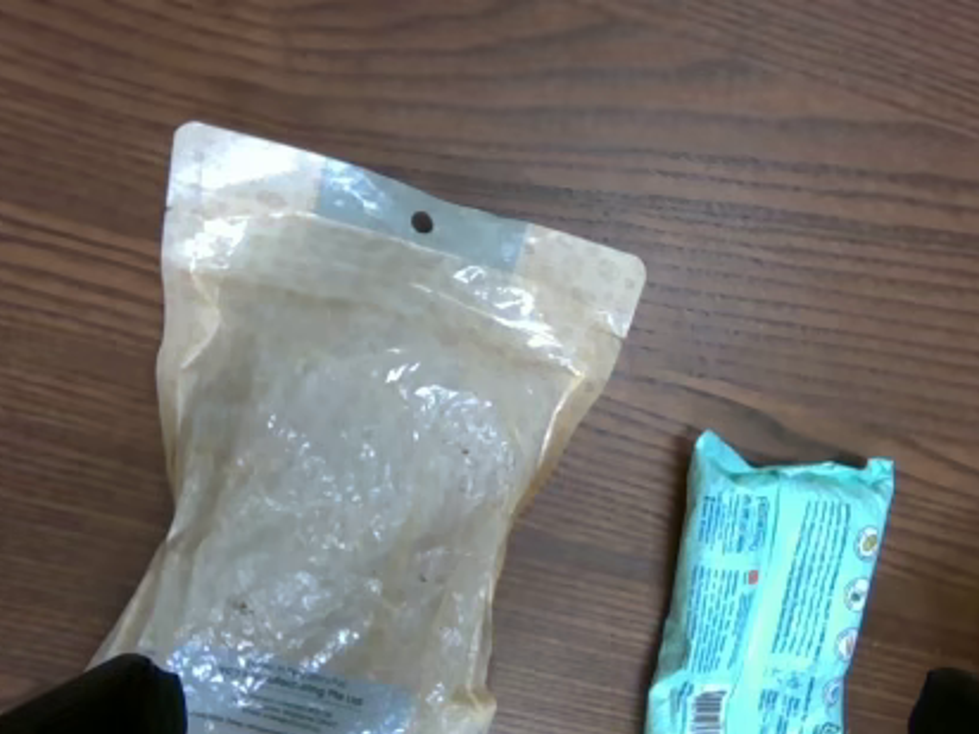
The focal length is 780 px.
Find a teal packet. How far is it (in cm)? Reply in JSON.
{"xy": [785, 521], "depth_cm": 27.5}
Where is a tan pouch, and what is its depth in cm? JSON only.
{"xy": [395, 324], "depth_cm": 25.0}
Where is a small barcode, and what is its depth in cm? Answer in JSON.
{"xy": [706, 723], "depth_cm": 28.8}
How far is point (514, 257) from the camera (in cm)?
25.9
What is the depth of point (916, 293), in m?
0.304
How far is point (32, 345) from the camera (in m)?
0.263
